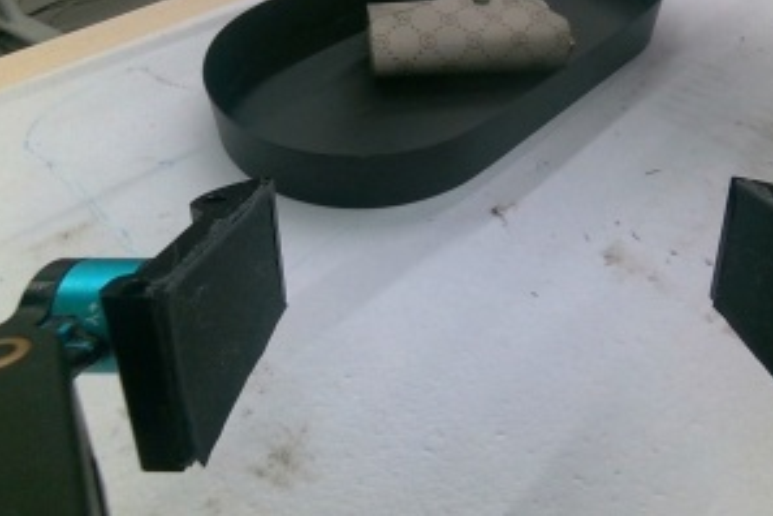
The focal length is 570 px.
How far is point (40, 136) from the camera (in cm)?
27.1
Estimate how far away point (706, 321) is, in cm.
21.0
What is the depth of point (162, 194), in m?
0.246
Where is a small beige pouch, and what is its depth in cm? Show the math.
Position in the image: (480, 29)
Opposite edges: (368, 32), (568, 26)
Apparent span = sqrt((568 - 368)**2 + (32 - 26)**2) = 200 px
True span ~ 10.8 cm
Distance from the camera = focal length * true span / apparent span = 570 * 10.8 / 200 = 30.8 cm
